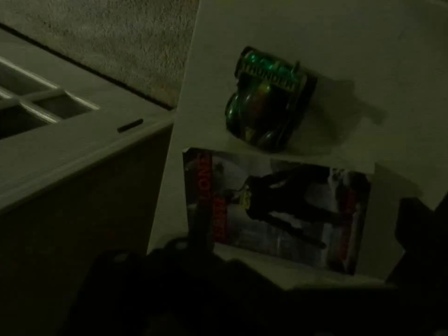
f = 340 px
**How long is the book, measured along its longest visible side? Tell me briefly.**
It's about 0.170 m long.

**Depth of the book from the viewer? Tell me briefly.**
Looks like 0.317 m.

